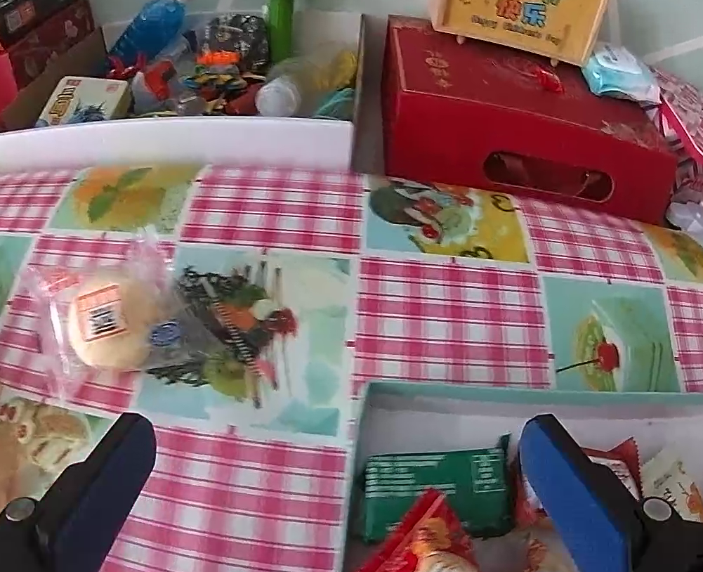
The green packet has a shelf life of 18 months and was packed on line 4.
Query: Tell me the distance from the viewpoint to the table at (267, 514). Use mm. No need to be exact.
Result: Approximately 192 millimetres
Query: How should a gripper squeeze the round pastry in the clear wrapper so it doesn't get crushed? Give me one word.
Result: Gently
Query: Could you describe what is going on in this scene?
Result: A gripper reaches over a table covered with a pink checked cloth printed with pictures of food. A round pastry in a clear wrapper lies on the left, and an open box of packaged snacks sits at the lower right. Behind them are a white box of assorted odds and ends and a red box with a cutout handle.
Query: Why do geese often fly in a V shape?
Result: Flying in a V helps geese save energy by riding the rising air from the bird ahead.
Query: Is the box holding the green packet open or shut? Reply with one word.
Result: Open
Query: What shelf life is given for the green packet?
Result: 18 months
